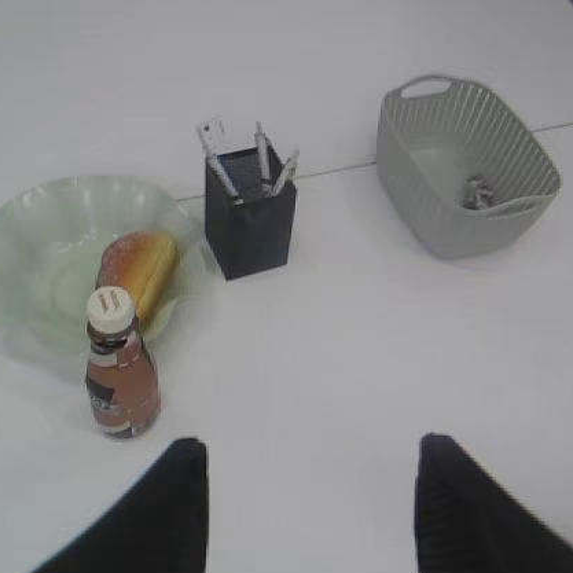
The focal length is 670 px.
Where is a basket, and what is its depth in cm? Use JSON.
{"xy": [447, 138], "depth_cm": 86.4}
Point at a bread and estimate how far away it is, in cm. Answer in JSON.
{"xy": [139, 260], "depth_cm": 63.9}
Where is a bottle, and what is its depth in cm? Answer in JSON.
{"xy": [121, 371], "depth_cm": 51.8}
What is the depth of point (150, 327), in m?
0.628
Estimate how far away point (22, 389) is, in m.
0.616
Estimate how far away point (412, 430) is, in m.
0.636
